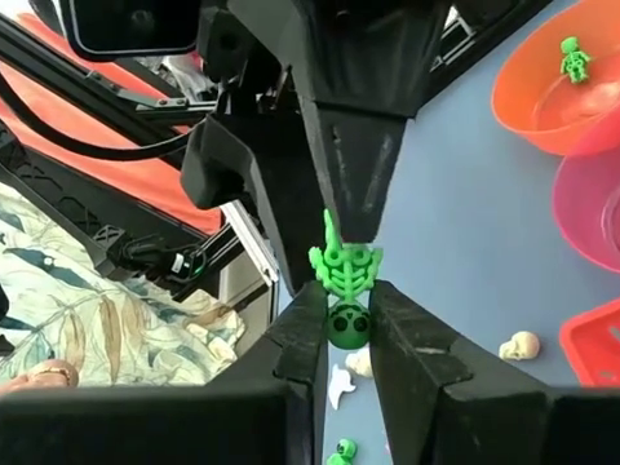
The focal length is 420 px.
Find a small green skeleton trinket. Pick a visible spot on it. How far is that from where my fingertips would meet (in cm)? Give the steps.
Where the fingertips would meet: at (348, 303), depth ≈ 10.9 cm
Small green skeleton trinket: at (576, 58), depth ≈ 31.7 cm
Ahead = object depth − fingertip depth = 31.7 − 10.9 = 20.8 cm
Right of the fingertips ≈ 19.5 cm
Down from the fingertips ≈ -15.0 cm
Distance = √(ahead² + right² + down²) = √(20.8² + 19.5² + (-15.0)²) = 32.2 cm
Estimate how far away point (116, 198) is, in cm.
211.3
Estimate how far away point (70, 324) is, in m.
1.796
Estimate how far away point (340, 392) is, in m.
0.357
